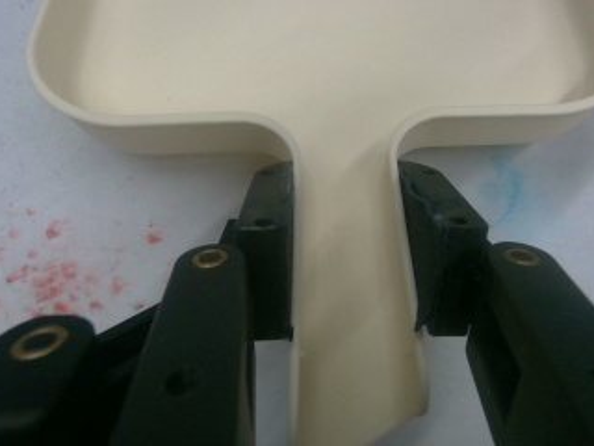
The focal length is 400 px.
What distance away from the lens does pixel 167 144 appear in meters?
0.108

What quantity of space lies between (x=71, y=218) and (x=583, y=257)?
165 mm

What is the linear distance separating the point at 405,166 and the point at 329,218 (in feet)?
0.079

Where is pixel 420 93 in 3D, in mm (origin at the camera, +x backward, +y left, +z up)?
(-119, -37, 39)

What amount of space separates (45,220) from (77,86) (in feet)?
0.151

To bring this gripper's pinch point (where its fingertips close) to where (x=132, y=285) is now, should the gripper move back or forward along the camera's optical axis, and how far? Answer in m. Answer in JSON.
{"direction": "forward", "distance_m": 0.021}

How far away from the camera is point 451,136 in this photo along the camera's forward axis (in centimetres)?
10.5

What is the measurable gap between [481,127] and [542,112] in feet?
0.046

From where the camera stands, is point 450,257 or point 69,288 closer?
point 450,257

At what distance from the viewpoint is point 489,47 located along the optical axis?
0.122 meters

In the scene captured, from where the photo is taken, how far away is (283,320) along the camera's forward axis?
7.5 centimetres

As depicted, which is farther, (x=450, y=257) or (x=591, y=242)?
(x=591, y=242)

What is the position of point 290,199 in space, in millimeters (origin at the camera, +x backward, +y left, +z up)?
(-85, 1, 5)

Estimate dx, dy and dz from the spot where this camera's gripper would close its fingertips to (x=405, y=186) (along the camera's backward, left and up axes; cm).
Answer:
(1.9, -1.2, 0.3)

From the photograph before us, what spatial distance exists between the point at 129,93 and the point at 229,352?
102 millimetres

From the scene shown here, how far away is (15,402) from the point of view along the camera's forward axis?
0.044 meters

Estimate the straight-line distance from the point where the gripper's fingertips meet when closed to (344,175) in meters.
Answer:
0.009

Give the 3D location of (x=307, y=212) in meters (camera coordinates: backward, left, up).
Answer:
(-0.107, -0.003, 0.003)

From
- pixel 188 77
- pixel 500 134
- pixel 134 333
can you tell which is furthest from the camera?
pixel 188 77

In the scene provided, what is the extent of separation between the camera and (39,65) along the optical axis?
107 mm

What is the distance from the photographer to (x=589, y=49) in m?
0.113

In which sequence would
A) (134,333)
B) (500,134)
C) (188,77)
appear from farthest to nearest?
(188,77)
(500,134)
(134,333)

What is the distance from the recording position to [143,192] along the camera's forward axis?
136 mm

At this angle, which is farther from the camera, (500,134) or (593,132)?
(593,132)

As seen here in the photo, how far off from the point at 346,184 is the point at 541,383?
2.79 inches

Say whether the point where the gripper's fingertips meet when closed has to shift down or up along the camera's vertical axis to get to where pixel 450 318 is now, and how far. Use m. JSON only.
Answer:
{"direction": "down", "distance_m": 0.022}

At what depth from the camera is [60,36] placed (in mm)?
119
